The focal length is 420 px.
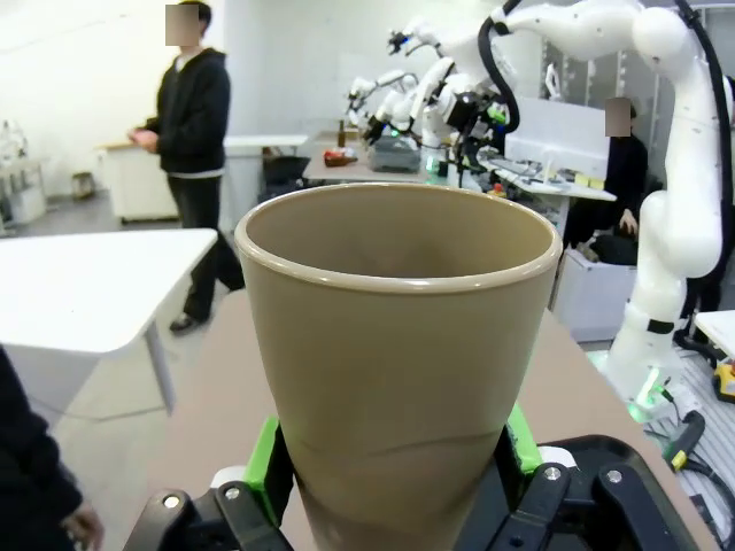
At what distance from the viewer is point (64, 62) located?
3.832 meters

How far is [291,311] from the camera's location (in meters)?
0.074

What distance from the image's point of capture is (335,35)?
4.403 metres

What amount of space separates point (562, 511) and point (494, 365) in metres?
0.044

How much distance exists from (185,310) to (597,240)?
2320mm

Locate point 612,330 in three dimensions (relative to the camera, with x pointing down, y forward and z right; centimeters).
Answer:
(26.7, 209.4, 140.2)

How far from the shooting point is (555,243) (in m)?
0.085

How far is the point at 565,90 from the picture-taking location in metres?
4.171

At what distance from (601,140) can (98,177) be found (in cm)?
550.4

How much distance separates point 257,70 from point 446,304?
488.1 cm

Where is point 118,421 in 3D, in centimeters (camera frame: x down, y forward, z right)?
(57.8, 146.9, -102.9)

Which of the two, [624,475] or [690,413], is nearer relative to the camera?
[624,475]

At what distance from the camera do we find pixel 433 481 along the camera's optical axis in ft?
0.306

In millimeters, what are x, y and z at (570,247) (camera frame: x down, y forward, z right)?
(-220, 2374, 1257)

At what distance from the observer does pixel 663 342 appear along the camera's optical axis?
61.9cm

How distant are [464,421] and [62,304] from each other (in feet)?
2.902

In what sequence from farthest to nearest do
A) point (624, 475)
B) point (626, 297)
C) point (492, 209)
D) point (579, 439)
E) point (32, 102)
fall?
point (32, 102) → point (626, 297) → point (579, 439) → point (492, 209) → point (624, 475)

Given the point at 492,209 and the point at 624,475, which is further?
the point at 492,209

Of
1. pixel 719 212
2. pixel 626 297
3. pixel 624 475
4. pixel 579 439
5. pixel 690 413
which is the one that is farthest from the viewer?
pixel 626 297

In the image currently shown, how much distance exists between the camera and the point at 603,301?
2009 mm

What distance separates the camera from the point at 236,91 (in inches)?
138.38

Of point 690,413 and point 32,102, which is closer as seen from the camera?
point 690,413

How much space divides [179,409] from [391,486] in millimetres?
459
